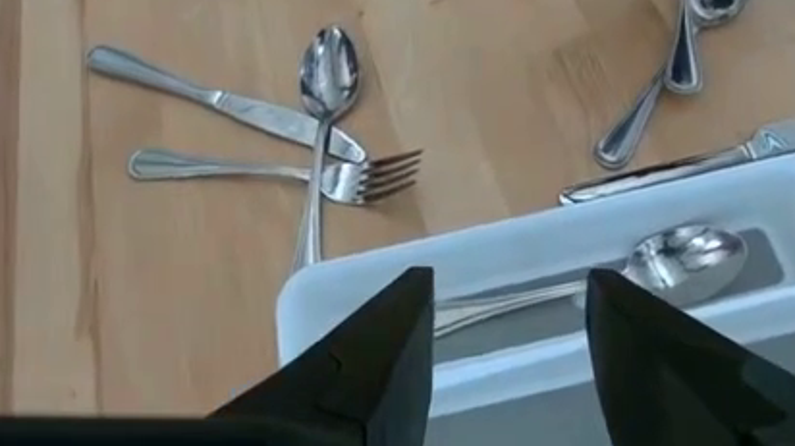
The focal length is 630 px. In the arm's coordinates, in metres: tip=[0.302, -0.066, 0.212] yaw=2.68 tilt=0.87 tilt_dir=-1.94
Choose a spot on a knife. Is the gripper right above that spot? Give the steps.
Knife: at (784, 138)
Where the gripper would land: (528, 441)
Gap right in the image ≈ 0.155 m
Gap up in the image ≈ 0.160 m
Image right, in the arm's axes = (cos(yaw), sin(yaw)) = (cos(2.68), sin(2.68)) = (-0.895, 0.445)
Image up, in the arm's axes = (-sin(yaw), cos(yaw)) = (-0.445, -0.895)
Move = gap right × image right + gap up × image up = 0.155 × (-0.895, 0.445) + 0.160 × (-0.445, -0.895) = (-0.210, -0.074) m
Goal = tip + move = (0.302, -0.066) + (-0.210, -0.074) = (0.092, -0.140) m
Distance to move = √((-0.210)² + (-0.074)²) = 0.223 m
Lined up (within 0.02 m)? 0.223 ≥ 0.02, so no
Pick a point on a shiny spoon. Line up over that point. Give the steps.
Shiny spoon: at (685, 263)
Where the gripper would land: (528, 441)
Gap right in the image ≈ 0.081 m
Gap up in the image ≈ 0.077 m
Image right, in the arm's axes = (cos(yaw), sin(yaw)) = (cos(2.68), sin(2.68)) = (-0.895, 0.445)
Image up, in the arm's axes = (-sin(yaw), cos(yaw)) = (-0.445, -0.895)
Move = gap right × image right + gap up × image up = 0.081 × (-0.895, 0.445) + 0.077 × (-0.445, -0.895) = (-0.107, -0.033) m
Goal = tip + move = (0.302, -0.066) + (-0.107, -0.033) = (0.195, -0.099) m
Distance to move = √((-0.107)² + (-0.033)²) = 0.112 m
Lined up to begin with (within 0.02 m)? 0.112 ≥ 0.02, so no
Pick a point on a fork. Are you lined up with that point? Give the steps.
Fork: at (359, 182)
Where the gripper would land: (528, 441)
Gap right in the image ≈ -0.090 m
Gap up in the image ≈ 0.141 m
Image right, in the arm's axes = (cos(yaw), sin(yaw)) = (cos(2.68), sin(2.68)) = (-0.895, 0.445)
Image up, in the arm's axes = (-sin(yaw), cos(yaw)) = (-0.445, -0.895)
Move = gap right × image right + gap up × image up = -0.090 × (-0.895, 0.445) + 0.141 × (-0.445, -0.895) = (0.018, -0.166) m
Goal = tip + move = (0.302, -0.066) + (0.018, -0.166) = (0.320, -0.232) m
Distance to move = √(0.018² + (-0.166)²) = 0.167 m
Lined up (within 0.02 m)? 0.167 ≥ 0.02, so no
